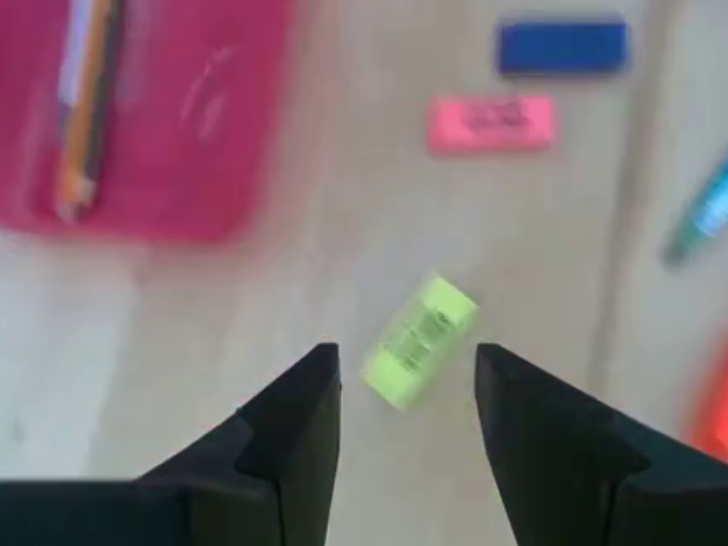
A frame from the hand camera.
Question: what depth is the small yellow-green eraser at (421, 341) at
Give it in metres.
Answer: The camera sees the small yellow-green eraser at (421, 341) at a depth of 0.203 metres.

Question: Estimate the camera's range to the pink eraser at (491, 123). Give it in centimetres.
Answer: The pink eraser at (491, 123) has a depth from the camera of 21.4 centimetres.

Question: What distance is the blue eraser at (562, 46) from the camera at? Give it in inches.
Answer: In this image, the depth of the blue eraser at (562, 46) is roughly 8.4 inches.

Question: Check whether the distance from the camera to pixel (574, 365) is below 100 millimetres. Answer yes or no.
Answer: no

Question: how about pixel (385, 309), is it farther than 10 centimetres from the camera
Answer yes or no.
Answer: yes

